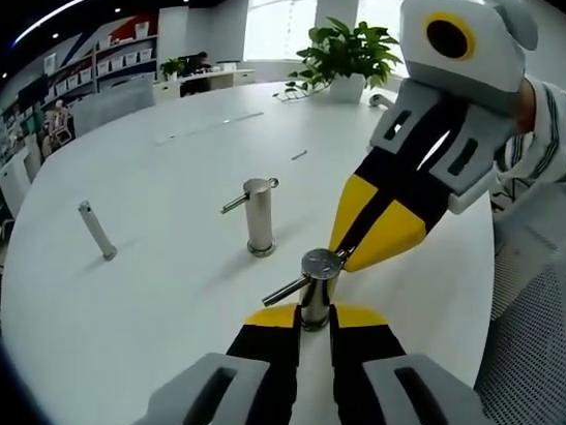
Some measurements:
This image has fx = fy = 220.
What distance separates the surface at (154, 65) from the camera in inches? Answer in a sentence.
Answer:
From the lens, the surface at (154, 65) is about 130.3 inches away.
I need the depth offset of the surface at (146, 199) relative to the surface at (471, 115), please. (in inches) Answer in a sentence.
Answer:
The additional distance from the camera to the surface at (146, 199), beyond the surface at (471, 115), is 6.6 inches.
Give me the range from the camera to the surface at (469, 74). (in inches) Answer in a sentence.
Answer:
In camera coordinates, the surface at (469, 74) has a depth of 2.5 inches.
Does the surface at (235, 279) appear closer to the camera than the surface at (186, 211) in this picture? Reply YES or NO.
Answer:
YES
